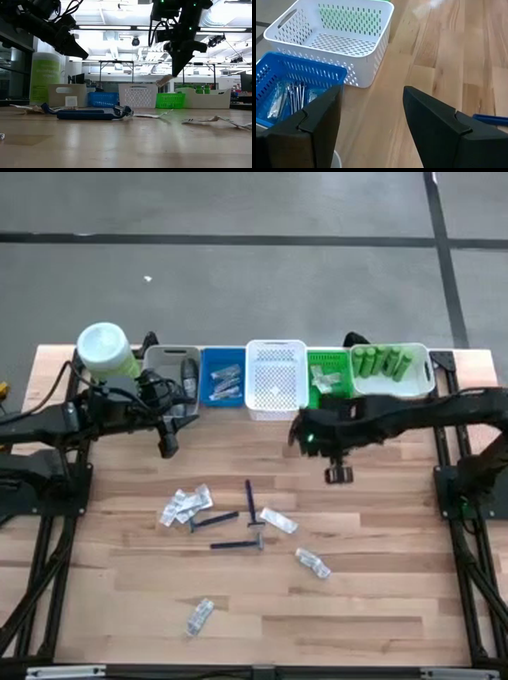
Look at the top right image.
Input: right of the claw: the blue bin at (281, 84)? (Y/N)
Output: N
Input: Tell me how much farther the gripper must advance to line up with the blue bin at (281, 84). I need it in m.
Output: 0.208 m
